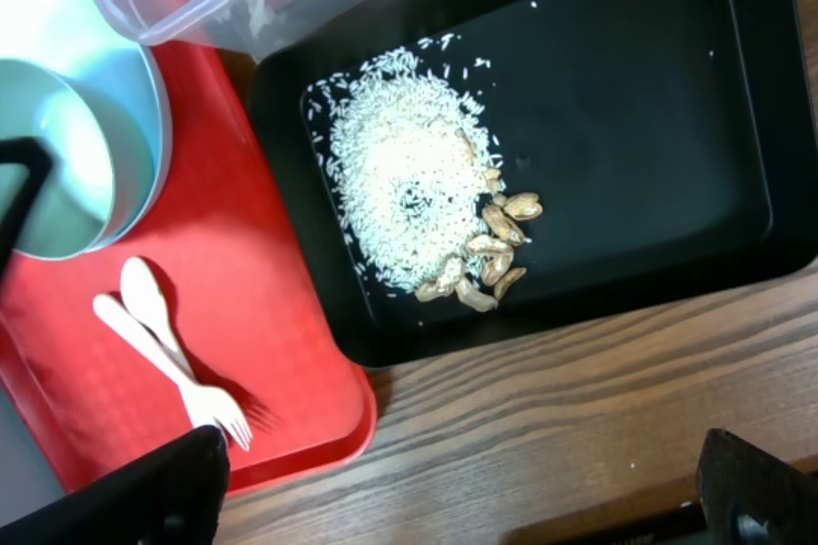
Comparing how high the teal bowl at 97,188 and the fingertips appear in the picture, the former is higher.
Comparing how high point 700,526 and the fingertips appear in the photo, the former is lower.
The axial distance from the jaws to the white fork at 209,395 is 21 cm.
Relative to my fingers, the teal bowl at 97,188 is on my left.
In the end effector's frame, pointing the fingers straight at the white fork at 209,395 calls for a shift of 19 cm to the left and 16 cm down.
